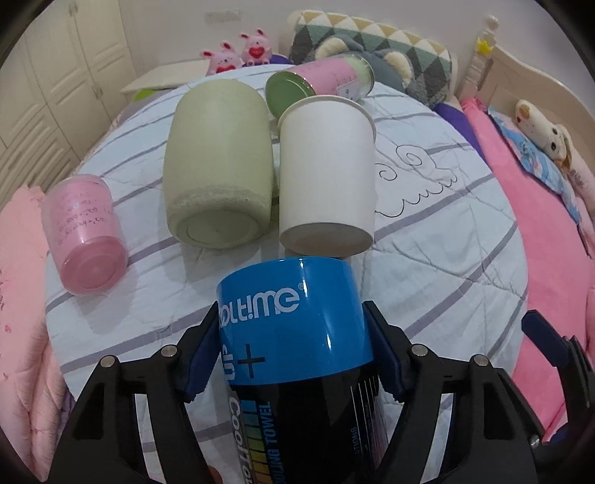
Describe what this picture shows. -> A black gripper holds a blue and black container over a round surface with a striped, quilted cover, where several cups and containers sit, with pink bedding, plush toys and pale cabinets around it.
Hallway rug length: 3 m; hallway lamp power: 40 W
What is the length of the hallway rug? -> The hallway rug is 3 m long.
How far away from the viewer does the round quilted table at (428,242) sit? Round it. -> approx. 15 centimetres
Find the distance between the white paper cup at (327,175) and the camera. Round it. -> approx. 11 centimetres
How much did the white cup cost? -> I can't tell the white cup's price from the photo.
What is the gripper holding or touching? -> A blue and black cylindrical container
